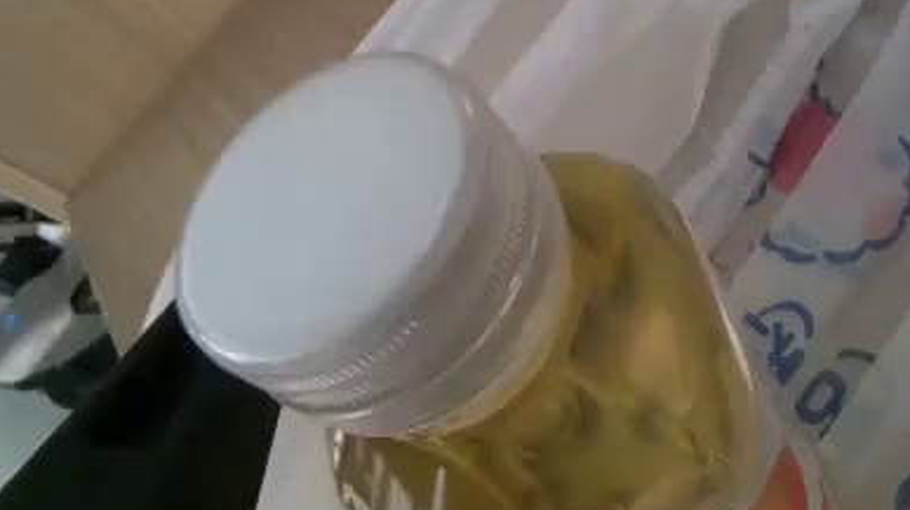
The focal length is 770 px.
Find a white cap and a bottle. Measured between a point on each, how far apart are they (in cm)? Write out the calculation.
White cap: pixel (375, 259), depth ≈ 6.8 cm
Bottle: pixel (447, 285), depth ≈ 6.7 cm
Gap across the image ≈ 0.7 cm
Depth gap = 6.8 − 6.7 = 0.1 cm
Total distance = √(gap across the image² + depth gap²) = √(0.7² + 0.1²) = 0.7 cm
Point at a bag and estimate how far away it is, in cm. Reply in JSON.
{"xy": [812, 15], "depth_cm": 27.1}
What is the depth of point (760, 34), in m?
0.274
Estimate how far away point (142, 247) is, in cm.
45.2
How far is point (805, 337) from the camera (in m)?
0.228
